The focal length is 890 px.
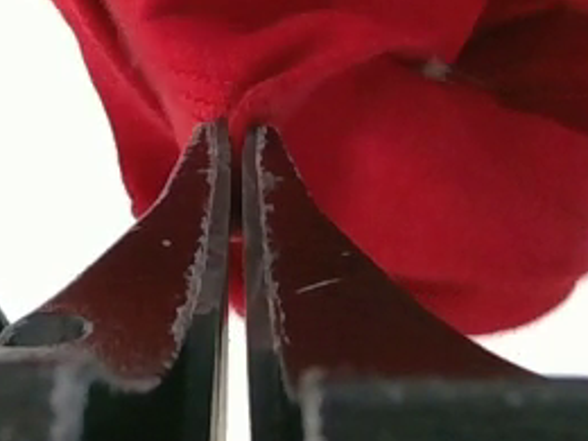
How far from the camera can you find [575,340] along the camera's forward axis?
224mm

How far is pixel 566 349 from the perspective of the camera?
226 millimetres

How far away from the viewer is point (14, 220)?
1.072 feet

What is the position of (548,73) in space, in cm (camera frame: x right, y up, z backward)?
(5.4, 3.2, -19.0)

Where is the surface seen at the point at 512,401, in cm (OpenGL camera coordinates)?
(0.9, -0.7, -3.7)

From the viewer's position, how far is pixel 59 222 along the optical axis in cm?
31.4

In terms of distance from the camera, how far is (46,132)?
0.301 metres

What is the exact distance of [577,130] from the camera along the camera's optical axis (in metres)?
0.193

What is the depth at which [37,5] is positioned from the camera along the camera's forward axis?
0.928ft

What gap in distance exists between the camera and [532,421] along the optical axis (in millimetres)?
37

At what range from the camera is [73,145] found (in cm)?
29.7

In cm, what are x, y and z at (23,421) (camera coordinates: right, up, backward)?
(-1.1, -0.8, -3.6)
